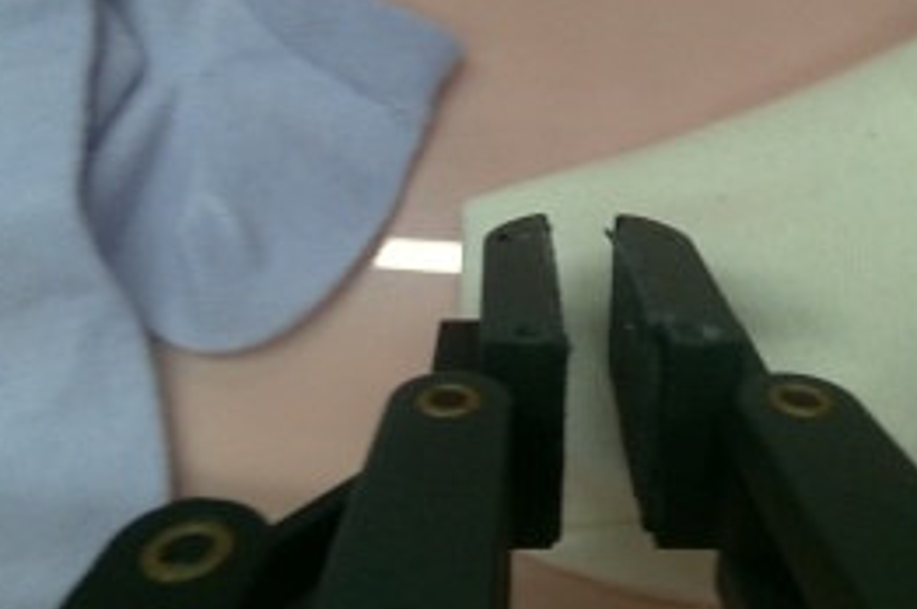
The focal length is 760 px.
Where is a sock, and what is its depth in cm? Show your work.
Position in the image: (260, 134)
Endpoints: (111, 101), (429, 105)
Size in the image = √((429 − 111)² + (105 − 101)²) = 318 px
Real size ≈ 5.8 cm
Depth = focal length × real size / size in the image = 760 × 5.8 / 318 = 13.9 cm
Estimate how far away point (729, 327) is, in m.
0.074
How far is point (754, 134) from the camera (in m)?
0.105
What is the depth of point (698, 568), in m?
0.095
